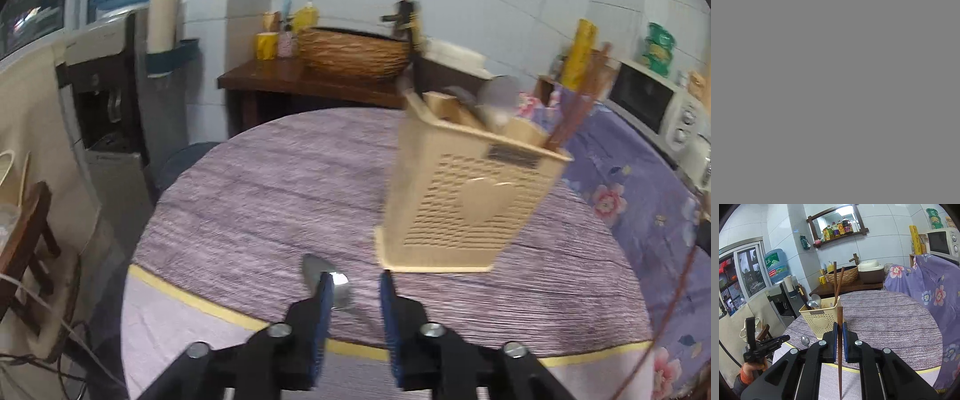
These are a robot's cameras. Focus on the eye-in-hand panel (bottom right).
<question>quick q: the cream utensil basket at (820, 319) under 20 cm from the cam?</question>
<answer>No</answer>
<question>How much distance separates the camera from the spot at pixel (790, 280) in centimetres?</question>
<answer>Roughly 85.2 cm</answer>
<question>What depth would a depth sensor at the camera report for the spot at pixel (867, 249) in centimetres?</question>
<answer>Roughly 100.3 cm</answer>
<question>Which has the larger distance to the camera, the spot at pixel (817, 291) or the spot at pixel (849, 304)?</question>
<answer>The spot at pixel (817, 291)</answer>
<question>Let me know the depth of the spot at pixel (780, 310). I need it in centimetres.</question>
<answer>Roughly 104.3 cm</answer>
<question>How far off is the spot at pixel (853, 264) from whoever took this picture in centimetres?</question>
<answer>Roughly 115.7 cm</answer>
